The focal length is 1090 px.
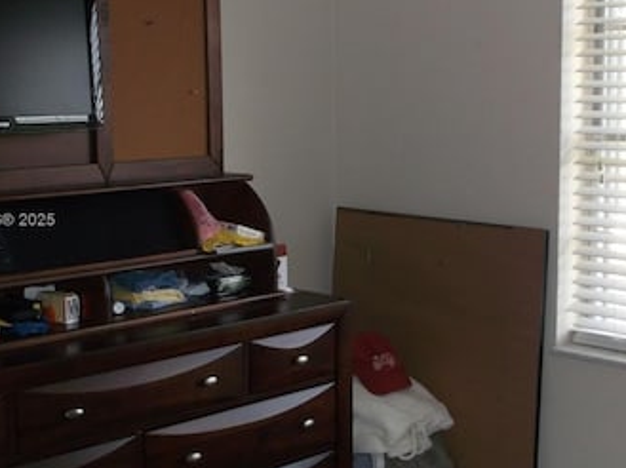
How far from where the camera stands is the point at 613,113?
306 cm

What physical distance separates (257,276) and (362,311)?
0.66 metres

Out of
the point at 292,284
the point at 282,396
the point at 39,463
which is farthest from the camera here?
the point at 292,284

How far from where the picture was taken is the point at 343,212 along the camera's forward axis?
3675 mm

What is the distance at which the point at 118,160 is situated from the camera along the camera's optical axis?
2.92 m

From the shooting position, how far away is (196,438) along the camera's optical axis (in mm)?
2698

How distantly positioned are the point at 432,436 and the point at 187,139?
3.85 ft

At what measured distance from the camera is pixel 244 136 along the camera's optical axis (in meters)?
3.46

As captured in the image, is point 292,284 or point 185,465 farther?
point 292,284

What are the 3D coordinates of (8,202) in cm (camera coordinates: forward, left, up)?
(262, 70, 7)

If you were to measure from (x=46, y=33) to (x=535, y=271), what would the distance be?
1.49m

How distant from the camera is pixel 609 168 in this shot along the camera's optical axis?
10.2 ft

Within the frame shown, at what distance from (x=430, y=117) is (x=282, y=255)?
0.71m

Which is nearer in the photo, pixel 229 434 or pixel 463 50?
pixel 229 434

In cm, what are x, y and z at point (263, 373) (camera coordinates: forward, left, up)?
(283, 12, -36)

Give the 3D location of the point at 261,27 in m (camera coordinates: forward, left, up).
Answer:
(3.47, 0.16, 0.65)

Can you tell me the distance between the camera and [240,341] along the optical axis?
2.76m

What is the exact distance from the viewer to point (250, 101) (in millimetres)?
3467

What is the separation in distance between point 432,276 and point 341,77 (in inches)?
30.3

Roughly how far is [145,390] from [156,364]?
0.22ft

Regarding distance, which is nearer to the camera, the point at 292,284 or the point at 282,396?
the point at 282,396

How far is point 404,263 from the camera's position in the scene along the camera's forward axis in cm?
349

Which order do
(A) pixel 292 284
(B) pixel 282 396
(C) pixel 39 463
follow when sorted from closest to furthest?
1. (C) pixel 39 463
2. (B) pixel 282 396
3. (A) pixel 292 284
